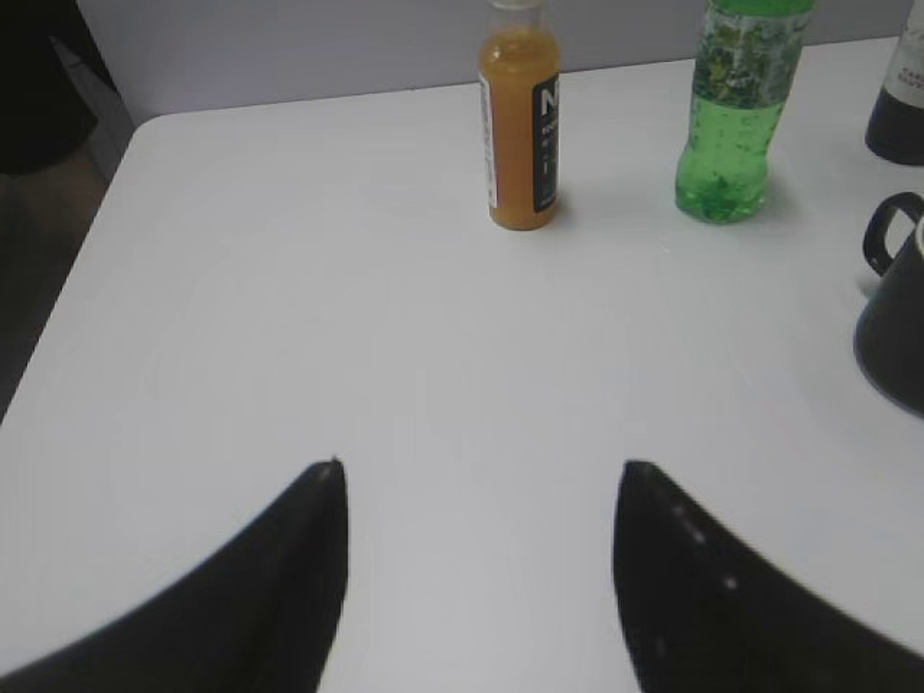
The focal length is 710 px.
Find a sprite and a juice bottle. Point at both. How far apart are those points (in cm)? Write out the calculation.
Sprite: at (735, 114), depth ≈ 41.1 cm
Juice bottle: at (519, 123), depth ≈ 42.3 cm
Difference in the image plane ≈ 12.4 cm
Depth difference = 42.3 − 41.1 = 1.2 cm
Distance = √(difference in the image plane² + depth difference²) = √(12.4² + 1.2²) = 12.5 cm
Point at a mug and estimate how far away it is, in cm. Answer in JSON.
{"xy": [895, 296], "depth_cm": 34.2}
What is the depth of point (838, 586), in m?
0.307
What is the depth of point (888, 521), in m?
0.325
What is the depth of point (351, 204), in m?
0.508
